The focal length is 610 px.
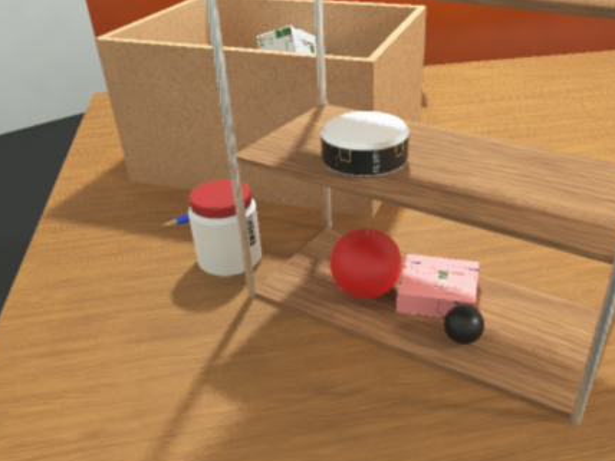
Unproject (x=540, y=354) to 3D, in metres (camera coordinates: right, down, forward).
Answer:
(0.237, 0.126, 0.597)

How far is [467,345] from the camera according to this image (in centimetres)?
61.5

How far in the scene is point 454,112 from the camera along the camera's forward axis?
1.168 metres

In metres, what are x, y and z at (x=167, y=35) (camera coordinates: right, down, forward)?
(-0.223, -0.313, 1.006)

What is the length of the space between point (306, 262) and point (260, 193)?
18.5 cm

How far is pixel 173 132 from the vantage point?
905 mm

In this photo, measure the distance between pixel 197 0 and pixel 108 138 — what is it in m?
0.293

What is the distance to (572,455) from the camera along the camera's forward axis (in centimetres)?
50.0

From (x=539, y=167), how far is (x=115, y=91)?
61.6cm

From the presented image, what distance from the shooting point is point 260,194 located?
90.5cm

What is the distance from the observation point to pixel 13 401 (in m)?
0.602

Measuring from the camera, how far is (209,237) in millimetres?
720

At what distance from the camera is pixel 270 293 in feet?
2.327

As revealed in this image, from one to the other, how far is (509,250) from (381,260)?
0.216 meters

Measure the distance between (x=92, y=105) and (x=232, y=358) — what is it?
841mm

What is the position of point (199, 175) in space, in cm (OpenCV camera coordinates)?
(-16.2, -8.2, 93.0)

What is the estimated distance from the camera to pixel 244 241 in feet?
2.208

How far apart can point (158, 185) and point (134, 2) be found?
27.82 inches
